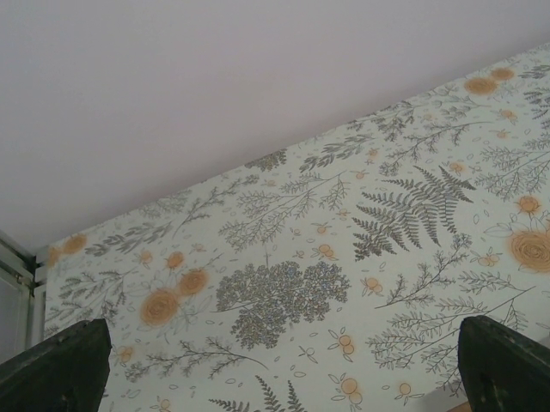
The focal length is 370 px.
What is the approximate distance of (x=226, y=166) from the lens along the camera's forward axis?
500 mm

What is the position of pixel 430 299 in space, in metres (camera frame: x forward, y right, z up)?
(0.330, 0.138, -0.083)

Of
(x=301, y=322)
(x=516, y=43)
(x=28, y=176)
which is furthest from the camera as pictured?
(x=516, y=43)

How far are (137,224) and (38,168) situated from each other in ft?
0.407

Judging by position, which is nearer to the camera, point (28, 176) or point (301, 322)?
point (301, 322)

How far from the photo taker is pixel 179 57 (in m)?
0.391

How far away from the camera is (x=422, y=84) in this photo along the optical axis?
52.8 cm

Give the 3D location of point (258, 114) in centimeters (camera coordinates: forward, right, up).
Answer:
(46.7, -2.1, 11.5)

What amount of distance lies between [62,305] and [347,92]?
16.79 inches

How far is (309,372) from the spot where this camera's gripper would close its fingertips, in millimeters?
239

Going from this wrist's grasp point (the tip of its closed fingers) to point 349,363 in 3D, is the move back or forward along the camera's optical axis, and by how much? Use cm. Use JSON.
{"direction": "forward", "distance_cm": 21.3}

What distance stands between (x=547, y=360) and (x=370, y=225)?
12.98 inches

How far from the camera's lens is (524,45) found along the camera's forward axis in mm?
547

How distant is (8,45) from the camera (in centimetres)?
33.0

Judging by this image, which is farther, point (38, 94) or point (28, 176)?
point (28, 176)

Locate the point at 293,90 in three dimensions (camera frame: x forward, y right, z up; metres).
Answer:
(0.464, 0.023, 0.144)

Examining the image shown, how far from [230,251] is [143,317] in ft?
0.360

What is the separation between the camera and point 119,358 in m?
0.347

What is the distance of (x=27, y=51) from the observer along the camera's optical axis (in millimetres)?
338

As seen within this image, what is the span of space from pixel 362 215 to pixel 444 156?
129 millimetres

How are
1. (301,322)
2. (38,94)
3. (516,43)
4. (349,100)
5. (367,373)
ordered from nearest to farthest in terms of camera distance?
(367,373)
(301,322)
(38,94)
(349,100)
(516,43)

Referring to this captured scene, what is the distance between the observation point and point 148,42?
14.59 inches

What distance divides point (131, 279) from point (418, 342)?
0.966 ft

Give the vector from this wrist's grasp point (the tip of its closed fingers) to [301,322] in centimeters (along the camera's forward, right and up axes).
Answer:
(24.3, 2.2, -7.1)

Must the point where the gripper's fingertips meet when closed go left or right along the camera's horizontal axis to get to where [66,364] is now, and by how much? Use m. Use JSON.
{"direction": "left", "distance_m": 0.046}

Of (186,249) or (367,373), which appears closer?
(367,373)

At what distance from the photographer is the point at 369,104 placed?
1.698ft
